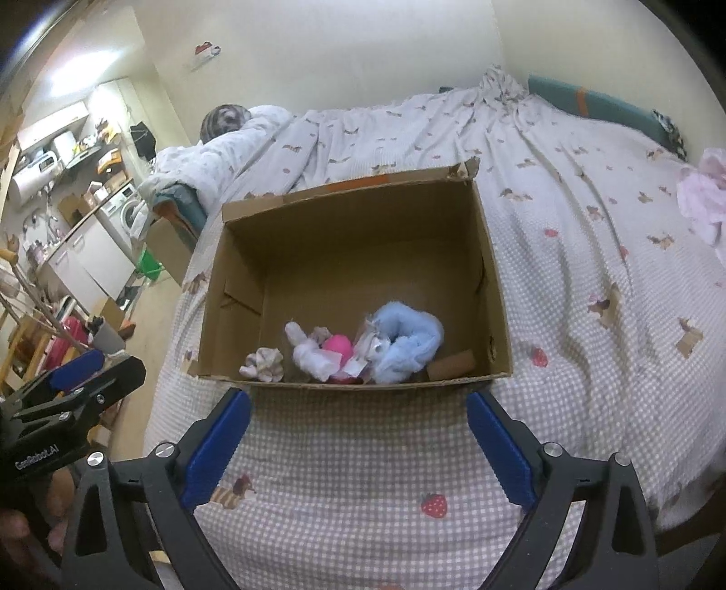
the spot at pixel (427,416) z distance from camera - 9.2 in.
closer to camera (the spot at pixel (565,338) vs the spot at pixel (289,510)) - The spot at pixel (289,510).
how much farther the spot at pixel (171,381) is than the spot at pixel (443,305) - 2.1 in.
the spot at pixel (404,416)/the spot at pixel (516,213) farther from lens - The spot at pixel (516,213).
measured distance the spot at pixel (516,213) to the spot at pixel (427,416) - 13.7 in.
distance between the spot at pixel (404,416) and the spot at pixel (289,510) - 5.7 in.
